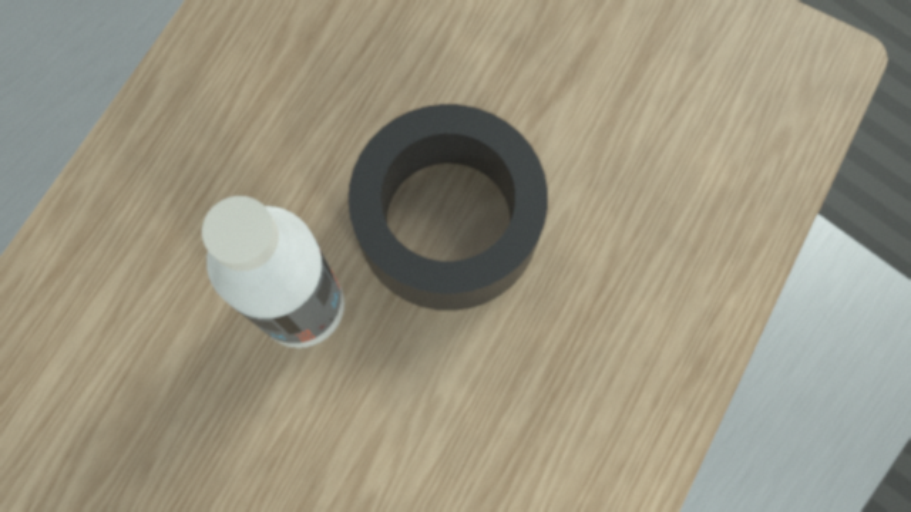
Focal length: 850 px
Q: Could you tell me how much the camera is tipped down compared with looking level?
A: 75 deg
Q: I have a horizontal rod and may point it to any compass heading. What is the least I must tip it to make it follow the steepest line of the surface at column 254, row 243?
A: 0 deg
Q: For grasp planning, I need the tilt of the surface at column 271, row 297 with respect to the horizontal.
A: 67 deg
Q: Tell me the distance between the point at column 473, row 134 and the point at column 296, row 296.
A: 15 centimetres
